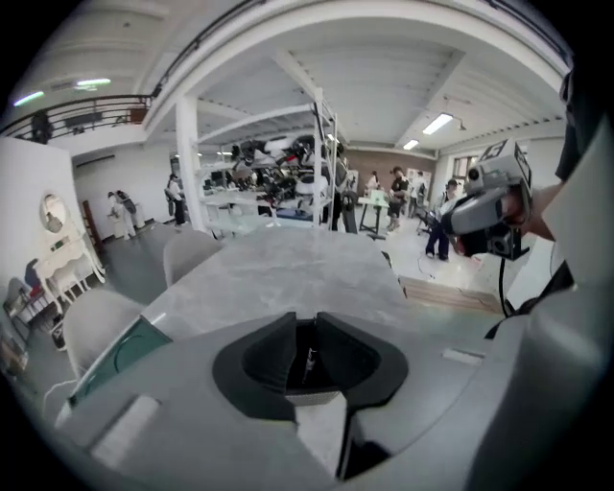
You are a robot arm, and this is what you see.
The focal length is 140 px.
Of the point at (357, 122) and the point at (300, 261), the one with the larger depth is the point at (357, 122).
Depth-wise, of the point at (410, 290) and the point at (420, 143), the nearer is the point at (410, 290).
A string stretched from the point at (292, 299) to the point at (410, 290) would measure 2.09 metres.
From where the picture was taken, the point at (292, 177) is about 1.61 metres away.
The camera is separated from the point at (360, 277) by 0.44 metres.
Straight-line distance, the point at (357, 122) to the point at (360, 277): 5.08 metres.
The camera sees the point at (292, 299) at a depth of 0.37 metres.
The point at (292, 177) and the point at (420, 143) are 5.76 metres apart.
